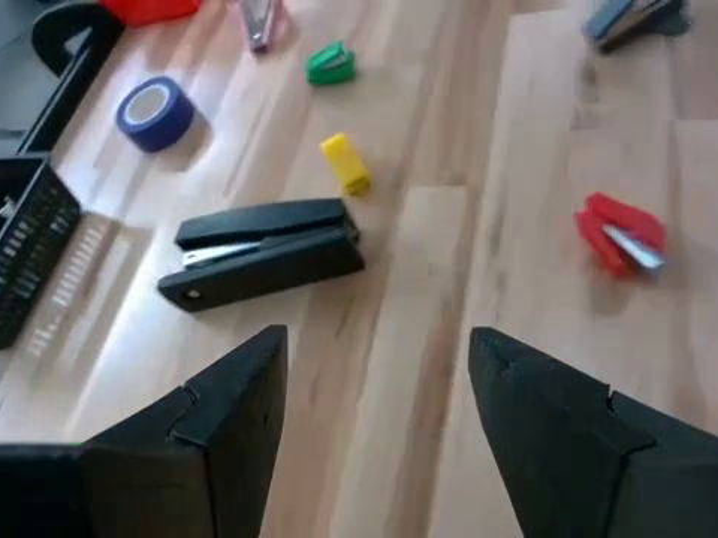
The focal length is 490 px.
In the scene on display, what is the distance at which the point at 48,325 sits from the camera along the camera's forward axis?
343mm

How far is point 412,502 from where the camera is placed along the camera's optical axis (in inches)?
8.56

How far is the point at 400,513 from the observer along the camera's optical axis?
0.711 feet

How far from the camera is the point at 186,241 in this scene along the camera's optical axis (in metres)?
0.30

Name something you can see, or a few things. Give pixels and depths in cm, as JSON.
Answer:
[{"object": "black stapler", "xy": [261, 256], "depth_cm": 26.8}, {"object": "red staple remover", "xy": [621, 236], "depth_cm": 23.2}]

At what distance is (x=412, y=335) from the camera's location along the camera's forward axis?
254 mm

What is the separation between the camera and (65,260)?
37.1cm

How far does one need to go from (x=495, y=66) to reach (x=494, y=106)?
36 mm

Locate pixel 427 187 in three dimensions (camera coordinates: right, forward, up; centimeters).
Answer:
(4.1, 29.6, 4.9)

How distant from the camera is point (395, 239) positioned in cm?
28.5

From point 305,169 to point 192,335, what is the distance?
0.441ft

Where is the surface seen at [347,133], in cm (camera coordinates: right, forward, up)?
(-0.8, 33.8, 9.4)

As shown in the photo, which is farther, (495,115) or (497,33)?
(497,33)

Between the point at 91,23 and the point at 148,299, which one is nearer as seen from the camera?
the point at 148,299

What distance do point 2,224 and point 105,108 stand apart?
15.0cm

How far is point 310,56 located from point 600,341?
306 mm

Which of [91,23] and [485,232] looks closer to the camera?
[485,232]

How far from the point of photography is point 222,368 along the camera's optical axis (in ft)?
0.27
